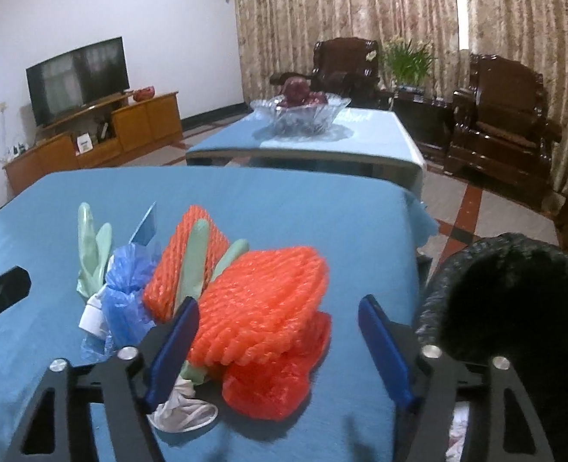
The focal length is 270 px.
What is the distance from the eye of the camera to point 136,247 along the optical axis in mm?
188

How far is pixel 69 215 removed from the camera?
16.46 inches

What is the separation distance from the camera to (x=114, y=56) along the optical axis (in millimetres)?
1898

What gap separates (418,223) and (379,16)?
261.7 centimetres

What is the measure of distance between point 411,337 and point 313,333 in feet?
0.331

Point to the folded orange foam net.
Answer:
(266, 298)

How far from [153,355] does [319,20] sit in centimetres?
330.7

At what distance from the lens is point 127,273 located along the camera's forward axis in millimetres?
165

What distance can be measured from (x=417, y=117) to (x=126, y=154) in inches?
109.22

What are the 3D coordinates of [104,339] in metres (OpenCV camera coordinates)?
(-0.139, 0.085, 0.158)

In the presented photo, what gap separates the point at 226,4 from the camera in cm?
273.8

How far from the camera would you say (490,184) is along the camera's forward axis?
1.447m

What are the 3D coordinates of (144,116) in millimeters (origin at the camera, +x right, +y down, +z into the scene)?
(-1482, -1214, 2348)

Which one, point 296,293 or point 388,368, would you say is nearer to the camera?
point 388,368

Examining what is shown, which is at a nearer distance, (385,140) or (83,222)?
(83,222)

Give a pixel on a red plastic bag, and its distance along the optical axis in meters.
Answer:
[274,380], 0.136 meters

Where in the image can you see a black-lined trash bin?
[525, 302]

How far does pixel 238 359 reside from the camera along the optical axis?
0.120m

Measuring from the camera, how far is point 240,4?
107.70 inches

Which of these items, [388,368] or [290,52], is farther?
[290,52]
